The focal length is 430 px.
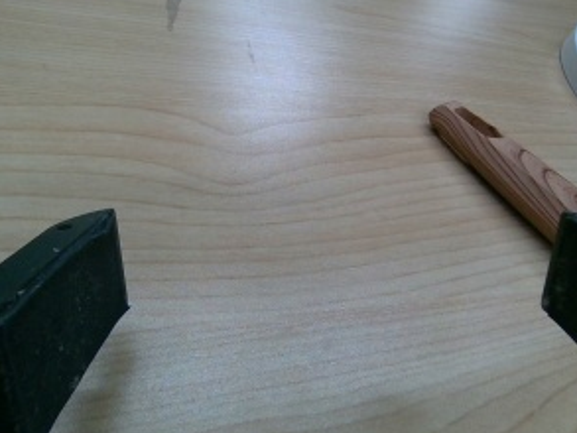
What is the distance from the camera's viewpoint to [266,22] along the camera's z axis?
0.691 ft

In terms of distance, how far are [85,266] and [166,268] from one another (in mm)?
49

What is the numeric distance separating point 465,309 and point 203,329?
0.081 metres

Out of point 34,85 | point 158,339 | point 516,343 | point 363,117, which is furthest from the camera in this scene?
point 363,117

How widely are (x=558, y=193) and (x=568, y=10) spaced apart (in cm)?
24.7

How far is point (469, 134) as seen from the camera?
17.3 centimetres

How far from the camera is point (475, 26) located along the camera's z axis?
0.859 ft

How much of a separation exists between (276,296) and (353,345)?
0.025m

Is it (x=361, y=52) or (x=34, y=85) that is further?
(x=361, y=52)

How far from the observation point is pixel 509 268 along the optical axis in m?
0.148

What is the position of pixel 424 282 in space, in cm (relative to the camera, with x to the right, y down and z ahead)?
(4.4, 2.1, 13.7)

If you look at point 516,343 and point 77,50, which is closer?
point 516,343

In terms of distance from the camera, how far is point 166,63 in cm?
17.5

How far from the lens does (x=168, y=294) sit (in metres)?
0.116

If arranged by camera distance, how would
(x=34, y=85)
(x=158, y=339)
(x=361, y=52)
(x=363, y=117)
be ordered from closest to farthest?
(x=158, y=339), (x=34, y=85), (x=363, y=117), (x=361, y=52)

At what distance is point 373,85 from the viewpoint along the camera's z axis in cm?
19.8

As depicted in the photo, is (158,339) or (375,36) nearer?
(158,339)

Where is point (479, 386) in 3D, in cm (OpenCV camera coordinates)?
(5.4, 4.8, 11.9)

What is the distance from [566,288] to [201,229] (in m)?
0.094

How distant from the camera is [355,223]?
5.72 inches

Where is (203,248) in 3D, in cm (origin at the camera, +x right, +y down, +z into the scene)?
(-2.5, 1.0, 12.7)

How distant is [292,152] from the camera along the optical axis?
0.524 feet

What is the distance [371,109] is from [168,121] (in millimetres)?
86
